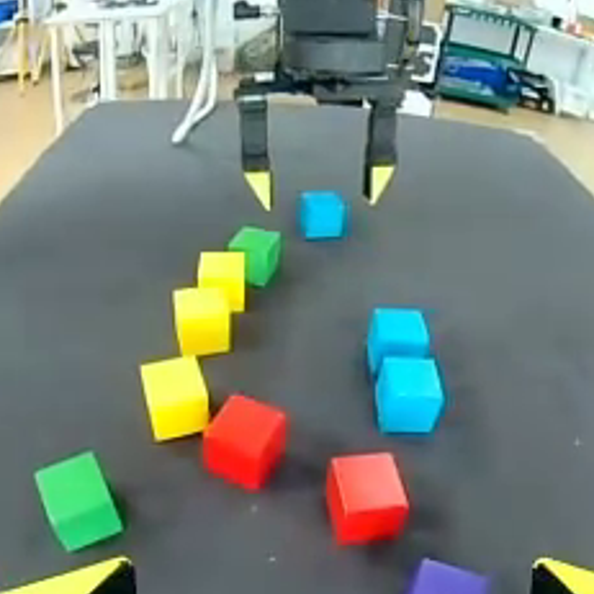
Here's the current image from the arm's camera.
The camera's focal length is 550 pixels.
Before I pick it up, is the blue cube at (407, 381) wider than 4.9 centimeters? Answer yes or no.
no

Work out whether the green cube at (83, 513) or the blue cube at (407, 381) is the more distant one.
the blue cube

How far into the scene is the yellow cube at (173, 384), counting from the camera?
26.5 centimeters

